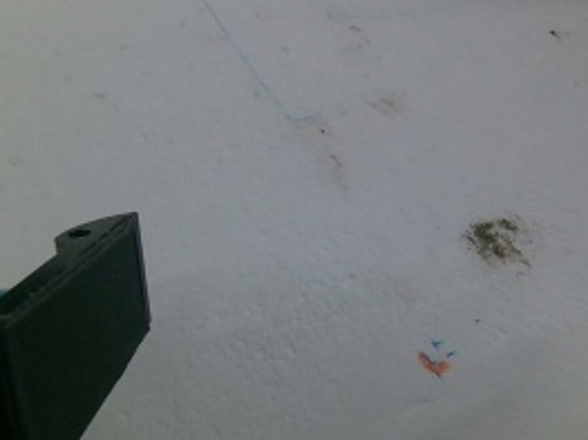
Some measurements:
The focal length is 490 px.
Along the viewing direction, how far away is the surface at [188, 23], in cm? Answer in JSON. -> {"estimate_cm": 21.8}
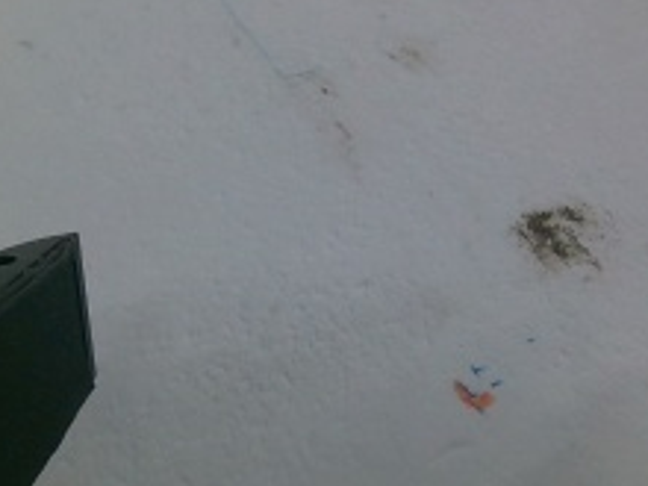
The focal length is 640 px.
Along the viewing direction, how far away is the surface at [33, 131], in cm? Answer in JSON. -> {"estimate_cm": 15.9}
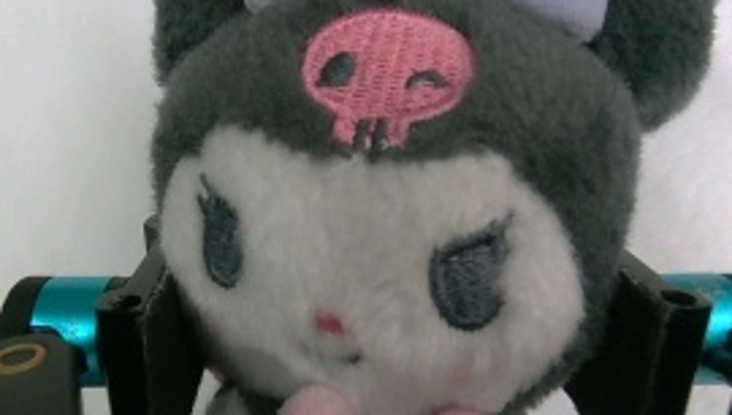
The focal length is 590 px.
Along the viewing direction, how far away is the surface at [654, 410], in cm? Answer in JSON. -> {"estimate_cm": 8.0}
